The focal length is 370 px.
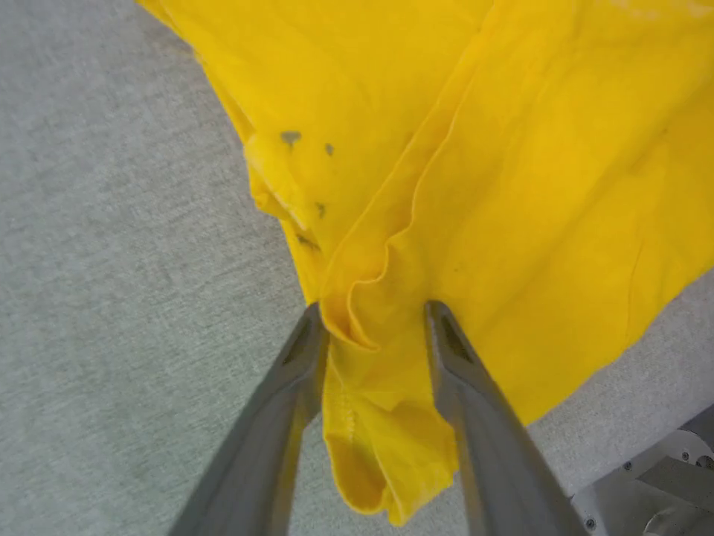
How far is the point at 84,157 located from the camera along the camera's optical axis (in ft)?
0.365

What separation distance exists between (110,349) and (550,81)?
15.0 cm

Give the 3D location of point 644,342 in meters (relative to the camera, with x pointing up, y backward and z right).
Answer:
(-0.028, -0.127, 0.106)

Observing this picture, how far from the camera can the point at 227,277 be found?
0.365 feet

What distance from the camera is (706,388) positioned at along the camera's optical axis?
132mm

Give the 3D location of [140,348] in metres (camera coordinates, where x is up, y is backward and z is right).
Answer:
(-0.023, -0.111, -0.062)

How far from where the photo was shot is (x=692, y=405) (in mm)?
132

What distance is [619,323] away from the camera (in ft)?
0.375

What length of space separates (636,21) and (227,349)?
0.155 m

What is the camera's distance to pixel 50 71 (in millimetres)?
113

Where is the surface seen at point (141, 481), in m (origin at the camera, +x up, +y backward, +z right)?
(-0.062, -0.112, -0.062)

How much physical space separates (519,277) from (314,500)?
3.69 inches

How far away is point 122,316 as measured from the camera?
0.362ft

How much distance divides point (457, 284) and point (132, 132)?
0.343 feet

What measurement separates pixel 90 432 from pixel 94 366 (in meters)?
0.019

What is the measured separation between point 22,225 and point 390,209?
105 millimetres

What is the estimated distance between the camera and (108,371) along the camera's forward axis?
0.111 m

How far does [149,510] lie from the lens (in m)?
0.112
